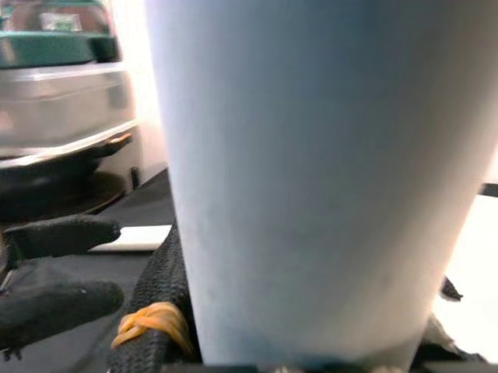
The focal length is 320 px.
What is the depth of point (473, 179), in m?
0.05
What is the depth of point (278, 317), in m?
0.06
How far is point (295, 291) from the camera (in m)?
0.05
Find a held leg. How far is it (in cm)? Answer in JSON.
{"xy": [310, 172], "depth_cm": 4.3}
